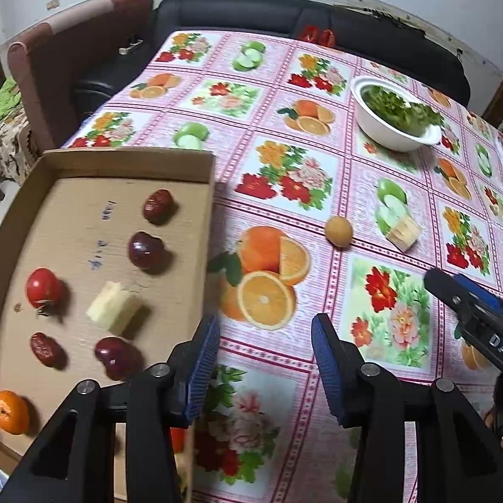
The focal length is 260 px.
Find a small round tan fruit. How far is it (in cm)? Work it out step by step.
Pixel: (337, 228)
Opposite edges: (325, 224), (352, 238)
Span in the image = sqrt((352 - 325)^2 + (238 - 224)^2) = 30 px
True span ≈ 2.7 cm
Distance = focal length * true span / span in the image = 260 * 2.7 / 30 = 23.4 cm
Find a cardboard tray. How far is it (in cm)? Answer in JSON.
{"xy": [79, 198], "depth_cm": 21.3}
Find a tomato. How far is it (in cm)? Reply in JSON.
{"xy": [44, 288], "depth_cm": 14.1}
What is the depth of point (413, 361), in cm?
18.6
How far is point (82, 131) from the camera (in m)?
0.269
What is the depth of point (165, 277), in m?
0.193
